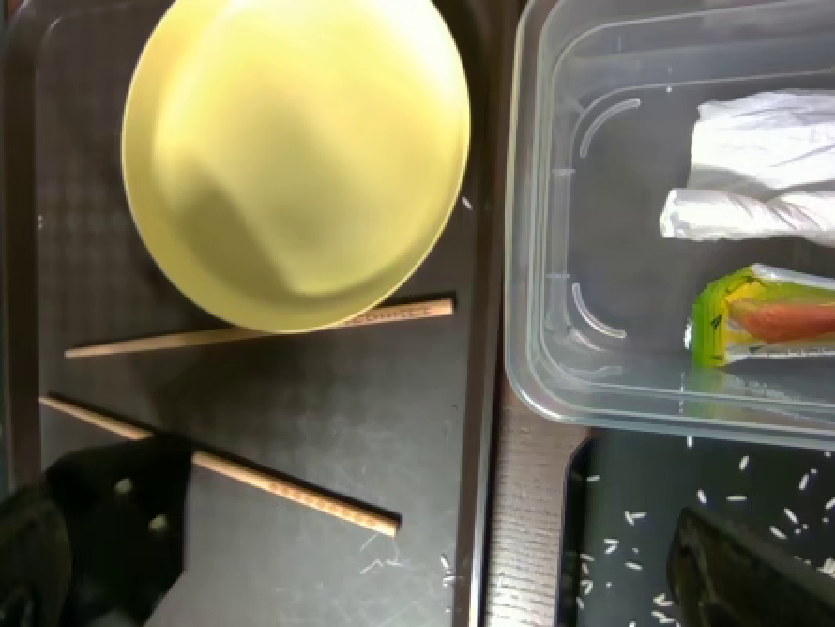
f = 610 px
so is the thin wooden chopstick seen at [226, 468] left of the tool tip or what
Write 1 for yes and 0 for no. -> 1
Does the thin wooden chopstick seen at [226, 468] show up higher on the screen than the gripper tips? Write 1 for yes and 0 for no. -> 1
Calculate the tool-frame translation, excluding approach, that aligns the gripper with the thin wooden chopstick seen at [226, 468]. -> 77 millimeters to the left and 140 millimeters down
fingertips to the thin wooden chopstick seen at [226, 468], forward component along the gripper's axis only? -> 210 millimeters
